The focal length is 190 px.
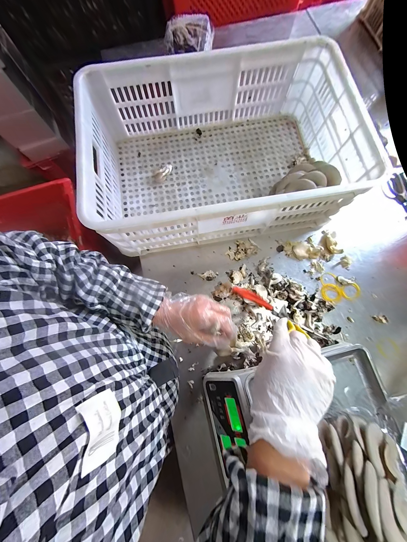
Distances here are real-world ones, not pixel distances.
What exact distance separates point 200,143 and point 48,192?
0.66 meters

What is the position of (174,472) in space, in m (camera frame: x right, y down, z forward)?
(-0.088, 0.614, 0.563)

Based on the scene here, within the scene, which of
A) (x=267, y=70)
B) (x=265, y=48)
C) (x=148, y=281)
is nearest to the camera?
(x=148, y=281)

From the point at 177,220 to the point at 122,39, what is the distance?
932 millimetres

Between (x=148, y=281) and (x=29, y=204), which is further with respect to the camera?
(x=29, y=204)

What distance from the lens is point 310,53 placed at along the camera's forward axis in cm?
44.7

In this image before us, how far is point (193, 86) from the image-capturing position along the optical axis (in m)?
0.48

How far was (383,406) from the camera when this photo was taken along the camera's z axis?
0.33 meters

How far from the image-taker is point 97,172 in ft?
1.38

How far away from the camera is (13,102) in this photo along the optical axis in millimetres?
961

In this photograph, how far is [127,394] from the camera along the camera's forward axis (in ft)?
0.61

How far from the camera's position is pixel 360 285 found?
0.49 meters

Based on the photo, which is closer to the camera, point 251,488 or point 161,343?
point 251,488

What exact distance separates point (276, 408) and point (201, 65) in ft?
2.22

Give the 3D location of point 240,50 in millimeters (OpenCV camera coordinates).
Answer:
(83, -499, 420)

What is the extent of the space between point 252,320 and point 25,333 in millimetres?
421

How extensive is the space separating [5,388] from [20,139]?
165.8 cm

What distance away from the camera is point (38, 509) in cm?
10.3

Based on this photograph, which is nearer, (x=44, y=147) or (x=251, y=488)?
(x=251, y=488)

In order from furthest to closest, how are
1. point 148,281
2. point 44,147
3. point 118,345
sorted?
point 44,147
point 148,281
point 118,345

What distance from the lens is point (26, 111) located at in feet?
3.29

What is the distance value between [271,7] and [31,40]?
996 millimetres

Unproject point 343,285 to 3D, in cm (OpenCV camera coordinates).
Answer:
(36.5, 3.7, 48.4)
